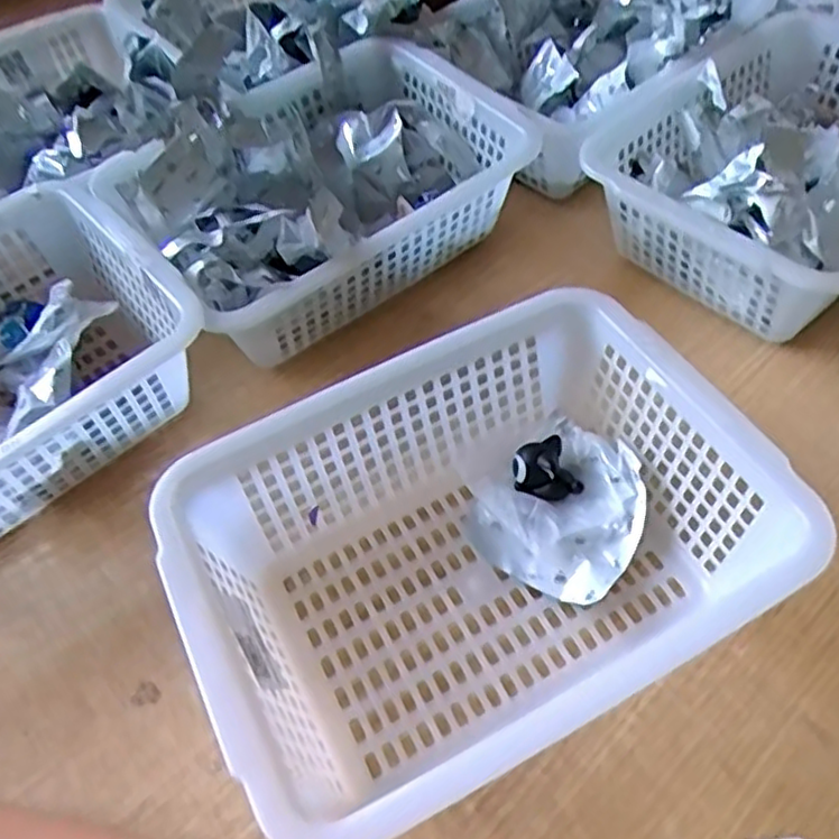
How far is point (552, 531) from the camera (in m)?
0.399
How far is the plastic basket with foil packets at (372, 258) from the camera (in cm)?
52.6
